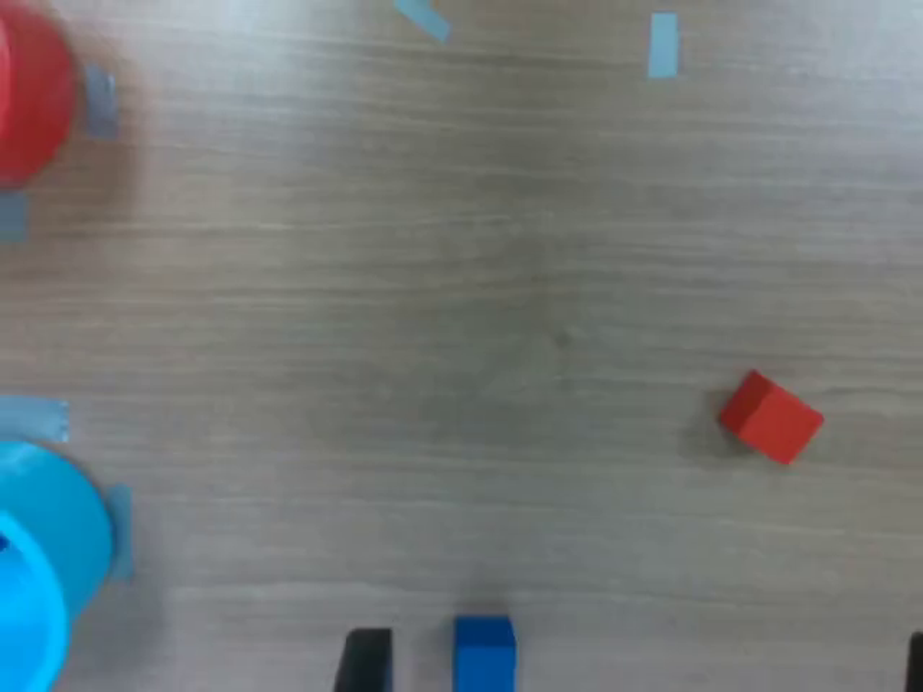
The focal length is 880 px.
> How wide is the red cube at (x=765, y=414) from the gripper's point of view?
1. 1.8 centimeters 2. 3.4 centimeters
2.
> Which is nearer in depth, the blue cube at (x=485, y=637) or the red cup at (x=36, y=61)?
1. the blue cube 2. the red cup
2.
